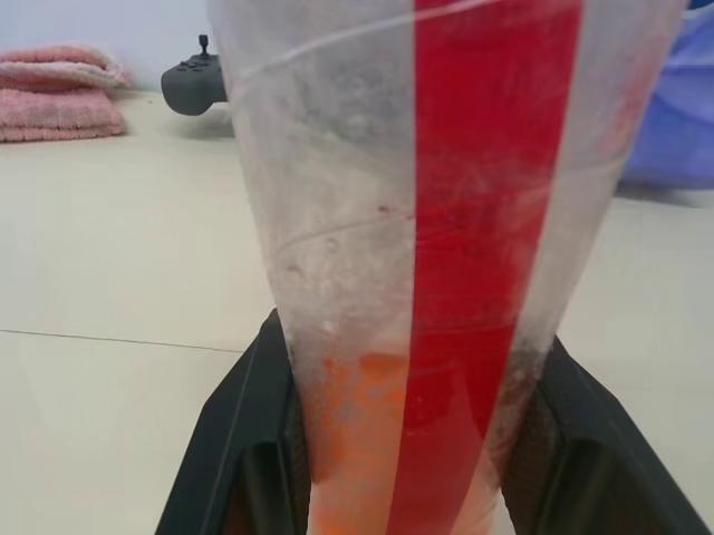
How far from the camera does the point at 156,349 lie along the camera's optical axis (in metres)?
0.18

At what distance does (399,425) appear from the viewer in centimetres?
6.2

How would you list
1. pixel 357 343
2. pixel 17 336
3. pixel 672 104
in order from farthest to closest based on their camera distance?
pixel 672 104, pixel 17 336, pixel 357 343

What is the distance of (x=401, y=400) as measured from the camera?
0.197ft

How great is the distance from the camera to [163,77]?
1.174 feet

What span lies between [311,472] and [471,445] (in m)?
0.03

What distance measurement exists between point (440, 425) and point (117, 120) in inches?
16.12

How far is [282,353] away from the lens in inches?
2.72

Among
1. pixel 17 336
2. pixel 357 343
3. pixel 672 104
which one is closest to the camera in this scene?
pixel 357 343

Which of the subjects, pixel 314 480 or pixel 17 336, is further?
pixel 17 336

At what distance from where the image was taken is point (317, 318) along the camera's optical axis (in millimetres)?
60

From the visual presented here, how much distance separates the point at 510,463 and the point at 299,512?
34mm

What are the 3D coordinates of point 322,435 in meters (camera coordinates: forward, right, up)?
(0.067, -0.006, -0.025)

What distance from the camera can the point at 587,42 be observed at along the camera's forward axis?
2.12 inches

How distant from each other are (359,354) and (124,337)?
6.29 inches

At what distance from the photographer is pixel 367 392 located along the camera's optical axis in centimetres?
6.1

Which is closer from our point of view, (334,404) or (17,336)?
(334,404)

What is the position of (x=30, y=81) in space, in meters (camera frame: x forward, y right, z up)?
(0.369, -0.280, 0.161)

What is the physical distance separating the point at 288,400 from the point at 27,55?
48.9cm

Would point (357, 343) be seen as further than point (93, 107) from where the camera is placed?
No

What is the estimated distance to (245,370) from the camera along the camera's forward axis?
0.217ft

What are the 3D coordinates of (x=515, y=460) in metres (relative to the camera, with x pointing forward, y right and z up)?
(0.068, 0.024, -0.030)

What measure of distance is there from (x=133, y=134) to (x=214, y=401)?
39.6cm
